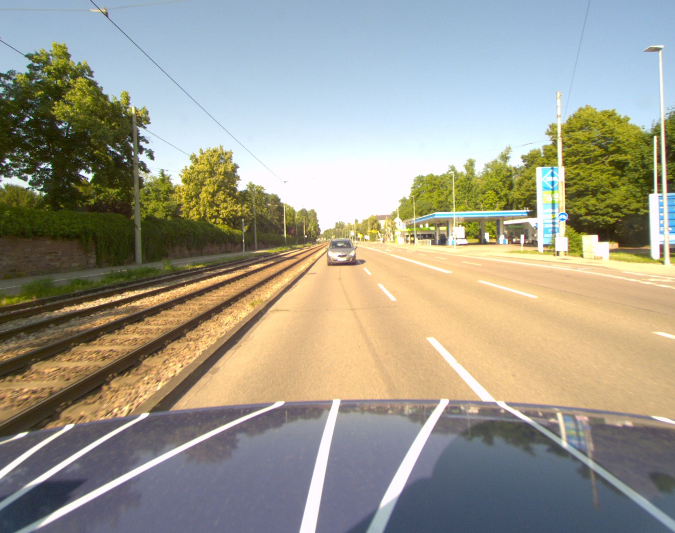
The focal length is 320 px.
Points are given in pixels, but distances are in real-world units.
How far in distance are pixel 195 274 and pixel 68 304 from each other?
699 centimetres

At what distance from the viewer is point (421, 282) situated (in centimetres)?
1203

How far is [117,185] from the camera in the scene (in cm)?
2324

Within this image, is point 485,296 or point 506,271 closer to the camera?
point 485,296

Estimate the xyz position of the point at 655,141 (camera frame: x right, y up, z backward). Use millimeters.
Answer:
(18235, 7183, -17805)

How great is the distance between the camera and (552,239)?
25.2 metres

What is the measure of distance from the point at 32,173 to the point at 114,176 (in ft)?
15.1

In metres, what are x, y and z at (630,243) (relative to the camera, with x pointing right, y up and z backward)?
(39.63, 3.18, -43.18)

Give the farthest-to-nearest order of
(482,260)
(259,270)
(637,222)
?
(637,222) > (482,260) > (259,270)

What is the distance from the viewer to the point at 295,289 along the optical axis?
1136 cm

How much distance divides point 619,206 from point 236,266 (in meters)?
37.0

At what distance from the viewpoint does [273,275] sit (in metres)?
16.3

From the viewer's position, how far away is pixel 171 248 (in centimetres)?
2586

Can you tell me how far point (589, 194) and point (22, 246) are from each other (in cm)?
4501

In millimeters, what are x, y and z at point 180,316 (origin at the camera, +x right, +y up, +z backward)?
(-3867, -1192, -7966)

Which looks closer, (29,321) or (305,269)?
(29,321)

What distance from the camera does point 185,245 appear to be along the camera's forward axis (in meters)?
28.4

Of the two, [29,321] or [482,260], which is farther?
[482,260]

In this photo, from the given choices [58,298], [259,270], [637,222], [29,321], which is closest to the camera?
[29,321]

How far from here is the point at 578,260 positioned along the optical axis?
19.9 metres

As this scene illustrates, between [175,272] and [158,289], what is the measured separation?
395 centimetres

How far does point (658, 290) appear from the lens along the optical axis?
990 cm

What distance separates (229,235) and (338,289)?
101 feet
